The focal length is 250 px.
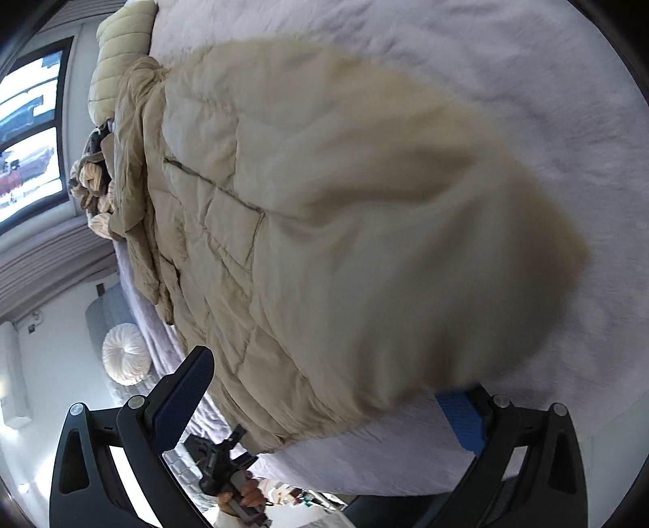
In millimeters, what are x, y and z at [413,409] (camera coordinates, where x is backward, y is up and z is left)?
(-105, -66, -48)

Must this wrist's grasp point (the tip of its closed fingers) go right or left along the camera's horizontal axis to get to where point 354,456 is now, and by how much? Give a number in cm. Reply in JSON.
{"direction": "right", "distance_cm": 2.8}

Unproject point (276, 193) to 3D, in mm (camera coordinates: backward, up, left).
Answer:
(-72, 25, 13)

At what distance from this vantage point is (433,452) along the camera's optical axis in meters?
0.099

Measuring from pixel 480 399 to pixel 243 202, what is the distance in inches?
4.34

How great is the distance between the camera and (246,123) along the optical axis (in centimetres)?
7.0

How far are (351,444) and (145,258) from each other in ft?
1.151

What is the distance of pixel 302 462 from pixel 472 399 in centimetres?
28.1

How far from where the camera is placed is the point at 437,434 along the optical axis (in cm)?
9.6

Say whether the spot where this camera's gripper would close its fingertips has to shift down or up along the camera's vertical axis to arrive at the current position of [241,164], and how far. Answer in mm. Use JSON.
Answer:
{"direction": "up", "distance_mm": 76}

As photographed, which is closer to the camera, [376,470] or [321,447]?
[376,470]

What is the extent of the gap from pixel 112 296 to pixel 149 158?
186.3 cm

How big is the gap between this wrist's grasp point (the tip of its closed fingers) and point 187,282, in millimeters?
162

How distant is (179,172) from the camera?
0.412 ft

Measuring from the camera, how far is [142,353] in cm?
111.7

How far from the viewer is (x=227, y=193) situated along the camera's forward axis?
9.5cm

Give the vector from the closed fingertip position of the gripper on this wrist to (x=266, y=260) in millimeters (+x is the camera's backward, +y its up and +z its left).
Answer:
(39, 42, 20)

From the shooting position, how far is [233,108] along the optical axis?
70 mm

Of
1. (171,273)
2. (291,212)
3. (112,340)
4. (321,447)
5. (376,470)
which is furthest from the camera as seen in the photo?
(112,340)

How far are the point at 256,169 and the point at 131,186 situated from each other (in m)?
0.249

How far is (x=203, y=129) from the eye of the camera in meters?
0.086

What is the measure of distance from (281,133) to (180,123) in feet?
0.273

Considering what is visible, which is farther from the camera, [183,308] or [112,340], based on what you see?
[112,340]

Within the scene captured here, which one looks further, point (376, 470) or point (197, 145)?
point (376, 470)

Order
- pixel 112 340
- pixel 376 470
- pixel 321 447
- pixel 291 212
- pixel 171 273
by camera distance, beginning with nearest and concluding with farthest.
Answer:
pixel 291 212
pixel 376 470
pixel 321 447
pixel 171 273
pixel 112 340

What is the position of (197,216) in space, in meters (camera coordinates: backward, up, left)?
(-0.127, 0.034, 0.068)

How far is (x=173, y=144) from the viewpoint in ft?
0.377
